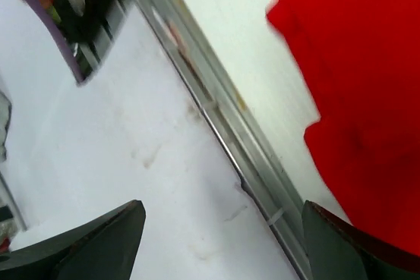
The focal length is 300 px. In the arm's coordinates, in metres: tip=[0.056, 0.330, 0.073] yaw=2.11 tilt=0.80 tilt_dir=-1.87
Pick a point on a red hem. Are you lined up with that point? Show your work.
Red hem: at (394, 101)
Going straight down, the gripper lands at: (279, 175)
Gap right in the image ≈ 0.063 m
Gap up in the image ≈ 0.052 m
Image right, in the arm's axes = (cos(yaw), sin(yaw)) = (cos(2.11), sin(2.11)) = (-0.513, 0.858)
Image up, in the arm's axes = (-sin(yaw), cos(yaw)) = (-0.858, -0.513)
Move = gap right · image right + gap up · image up = 0.063 · (-0.513, 0.858) + 0.052 · (-0.858, -0.513) = (-0.077, 0.027) m
Goal = tip + move = (0.056, 0.330) + (-0.077, 0.027) = (-0.021, 0.357) m
Length of the move = √((-0.077)² + 0.027²) = 0.082 m
Lined up (within 0.02 m)? 0.082 ≥ 0.02, so no
